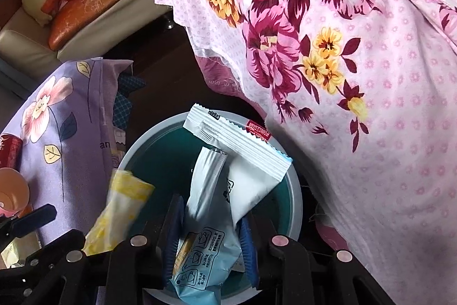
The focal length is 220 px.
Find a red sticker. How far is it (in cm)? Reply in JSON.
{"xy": [256, 127], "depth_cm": 23.2}
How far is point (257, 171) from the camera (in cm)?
9.5
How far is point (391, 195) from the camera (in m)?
0.116
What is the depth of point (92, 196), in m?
0.245
